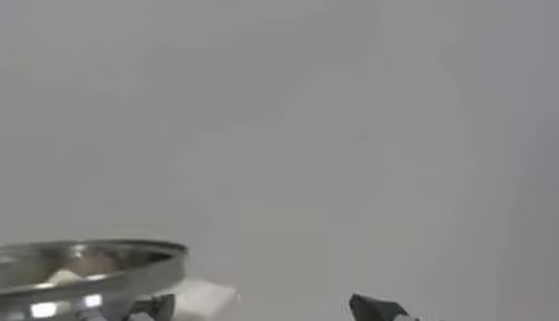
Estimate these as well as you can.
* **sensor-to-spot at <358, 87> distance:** 60.6 centimeters.
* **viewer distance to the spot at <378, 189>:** 61.2 centimeters.
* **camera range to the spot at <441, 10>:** 58.2 centimeters.
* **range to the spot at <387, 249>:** 61.0 centimeters.
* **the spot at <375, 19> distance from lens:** 58.7 centimeters.
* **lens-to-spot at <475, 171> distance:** 59.4 centimeters.
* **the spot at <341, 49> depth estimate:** 60.3 centimeters.
